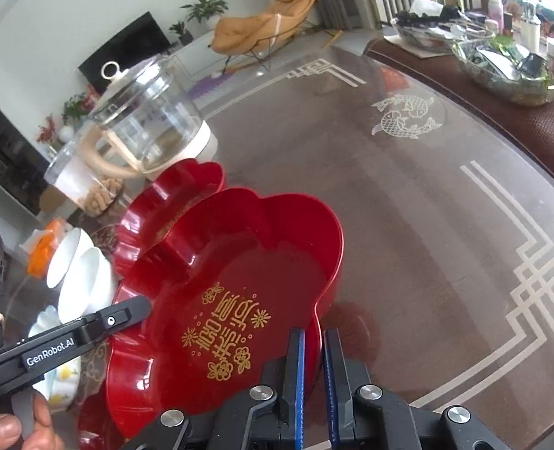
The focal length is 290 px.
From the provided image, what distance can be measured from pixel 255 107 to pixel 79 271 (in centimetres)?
39.0

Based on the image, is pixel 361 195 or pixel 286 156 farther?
pixel 286 156

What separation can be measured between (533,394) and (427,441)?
6.28 inches

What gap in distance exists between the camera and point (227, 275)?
8.35 inches

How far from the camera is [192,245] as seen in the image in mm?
231

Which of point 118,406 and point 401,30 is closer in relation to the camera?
point 118,406

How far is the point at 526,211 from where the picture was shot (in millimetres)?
189

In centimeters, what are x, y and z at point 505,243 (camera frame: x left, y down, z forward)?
(-18.9, 0.9, 18.4)

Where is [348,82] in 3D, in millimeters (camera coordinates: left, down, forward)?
(-110, -238, 423)

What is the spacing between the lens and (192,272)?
0.751 feet

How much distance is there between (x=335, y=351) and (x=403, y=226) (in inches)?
6.83

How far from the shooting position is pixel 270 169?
0.357 m

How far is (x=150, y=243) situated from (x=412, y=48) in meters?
0.709

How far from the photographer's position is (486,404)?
12.6cm

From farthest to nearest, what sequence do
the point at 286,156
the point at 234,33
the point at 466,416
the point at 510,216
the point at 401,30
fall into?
the point at 234,33, the point at 401,30, the point at 286,156, the point at 510,216, the point at 466,416

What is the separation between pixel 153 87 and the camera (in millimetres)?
365

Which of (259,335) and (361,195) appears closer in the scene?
(259,335)

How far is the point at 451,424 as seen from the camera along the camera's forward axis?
0.166ft

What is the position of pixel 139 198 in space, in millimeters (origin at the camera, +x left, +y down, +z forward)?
(199, -42, 384)

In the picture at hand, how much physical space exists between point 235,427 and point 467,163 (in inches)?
11.87

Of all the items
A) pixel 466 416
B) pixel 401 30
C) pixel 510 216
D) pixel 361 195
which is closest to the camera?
pixel 466 416

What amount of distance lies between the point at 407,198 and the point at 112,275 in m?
0.353

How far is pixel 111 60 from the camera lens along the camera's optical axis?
2108mm
